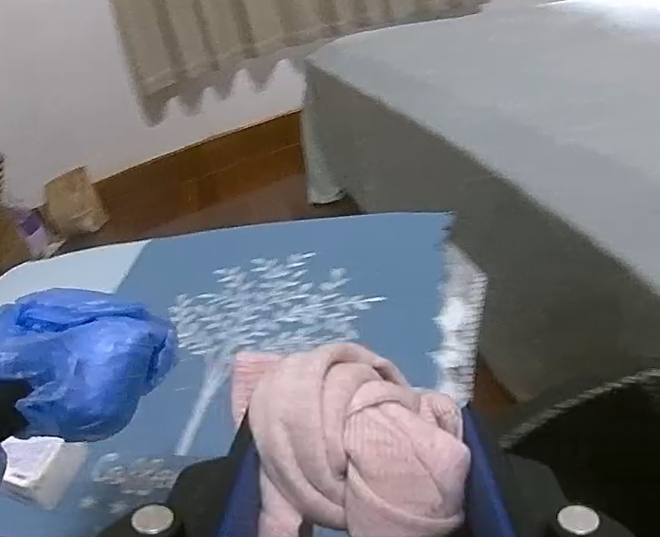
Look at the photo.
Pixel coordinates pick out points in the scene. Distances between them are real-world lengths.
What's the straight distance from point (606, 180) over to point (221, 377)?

48.0 cm

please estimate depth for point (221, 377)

37.6 cm

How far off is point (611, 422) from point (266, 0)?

208.2 cm

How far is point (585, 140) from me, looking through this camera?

65.9 cm

